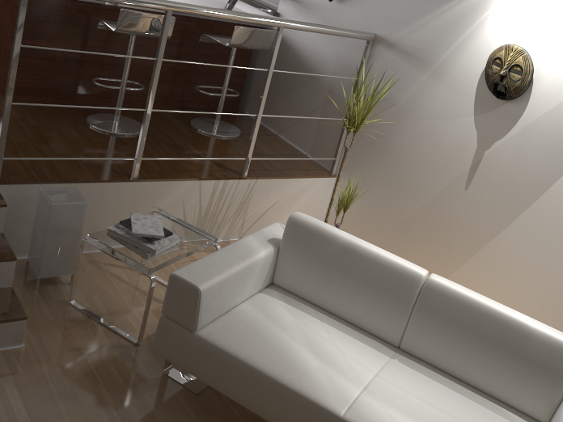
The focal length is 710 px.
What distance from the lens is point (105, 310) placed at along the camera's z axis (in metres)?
3.72

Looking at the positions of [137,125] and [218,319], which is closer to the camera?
[218,319]

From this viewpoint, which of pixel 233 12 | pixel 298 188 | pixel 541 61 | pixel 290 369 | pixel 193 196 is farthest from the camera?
pixel 298 188

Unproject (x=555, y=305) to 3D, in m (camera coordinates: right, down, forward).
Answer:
(1.43, 0.49, 3.71)

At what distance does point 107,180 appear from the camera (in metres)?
4.04

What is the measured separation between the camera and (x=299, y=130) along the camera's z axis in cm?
537

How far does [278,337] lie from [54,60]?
2798 millimetres

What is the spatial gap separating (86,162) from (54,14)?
1.21 m

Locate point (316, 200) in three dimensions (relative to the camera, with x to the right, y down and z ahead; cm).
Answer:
(25, -7, 506)

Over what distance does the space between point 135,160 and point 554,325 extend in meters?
2.46

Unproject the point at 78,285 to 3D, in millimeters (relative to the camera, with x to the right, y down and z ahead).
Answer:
(-1058, 381, 3867)

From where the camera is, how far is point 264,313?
10.8ft

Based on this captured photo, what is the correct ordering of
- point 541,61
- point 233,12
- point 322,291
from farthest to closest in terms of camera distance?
point 233,12 → point 541,61 → point 322,291

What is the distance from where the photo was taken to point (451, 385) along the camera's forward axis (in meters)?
3.11

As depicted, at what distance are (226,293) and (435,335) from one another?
36.9 inches

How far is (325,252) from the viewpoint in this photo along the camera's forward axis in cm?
341

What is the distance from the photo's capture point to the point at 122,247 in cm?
351

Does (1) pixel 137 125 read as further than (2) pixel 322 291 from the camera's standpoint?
Yes

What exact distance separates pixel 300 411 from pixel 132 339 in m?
1.05

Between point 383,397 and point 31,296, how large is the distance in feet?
6.04

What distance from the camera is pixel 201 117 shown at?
218 inches

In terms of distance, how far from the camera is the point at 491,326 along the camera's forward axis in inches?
122

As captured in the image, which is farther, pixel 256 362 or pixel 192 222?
pixel 192 222
